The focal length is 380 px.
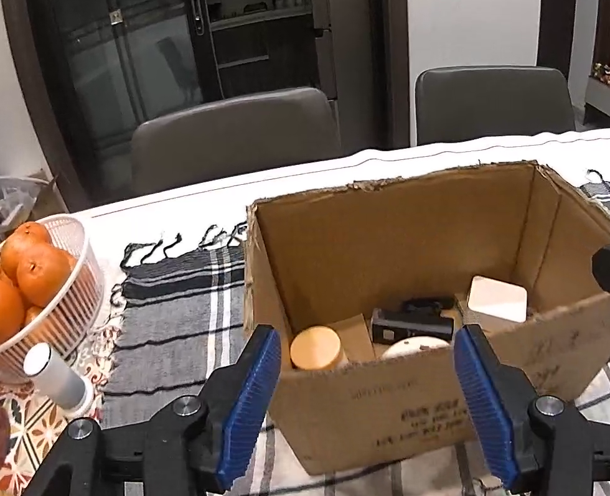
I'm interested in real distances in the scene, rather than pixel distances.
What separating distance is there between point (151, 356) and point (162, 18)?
1.335 meters

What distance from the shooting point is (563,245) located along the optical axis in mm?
250

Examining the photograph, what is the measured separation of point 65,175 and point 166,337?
1.504 meters

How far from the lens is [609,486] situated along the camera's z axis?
17.8 cm

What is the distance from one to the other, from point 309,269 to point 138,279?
0.268m

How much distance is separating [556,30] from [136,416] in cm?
342.9

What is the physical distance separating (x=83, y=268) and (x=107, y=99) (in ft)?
4.262

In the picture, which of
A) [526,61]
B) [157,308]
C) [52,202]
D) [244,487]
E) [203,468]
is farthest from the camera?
[52,202]

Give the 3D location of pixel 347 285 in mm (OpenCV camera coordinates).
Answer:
(35, 32, 323)

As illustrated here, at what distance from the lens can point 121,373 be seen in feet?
1.148

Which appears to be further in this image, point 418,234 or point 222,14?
point 222,14

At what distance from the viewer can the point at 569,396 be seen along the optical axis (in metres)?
0.230

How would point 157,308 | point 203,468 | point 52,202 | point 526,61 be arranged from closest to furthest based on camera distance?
1. point 203,468
2. point 157,308
3. point 526,61
4. point 52,202

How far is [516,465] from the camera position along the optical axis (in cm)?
5.9

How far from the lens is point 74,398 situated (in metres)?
0.313

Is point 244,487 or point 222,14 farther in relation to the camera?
point 222,14

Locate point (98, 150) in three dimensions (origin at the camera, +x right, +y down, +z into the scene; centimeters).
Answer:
(-94.9, -42.0, 151.6)

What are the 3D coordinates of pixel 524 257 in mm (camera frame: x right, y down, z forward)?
(199, 10, 309)

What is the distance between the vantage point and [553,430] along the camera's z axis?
0.061 m

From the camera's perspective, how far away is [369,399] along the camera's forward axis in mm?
172

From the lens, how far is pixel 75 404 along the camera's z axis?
0.314 meters

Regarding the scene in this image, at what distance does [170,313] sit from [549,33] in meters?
3.396

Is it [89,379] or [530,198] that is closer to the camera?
[530,198]
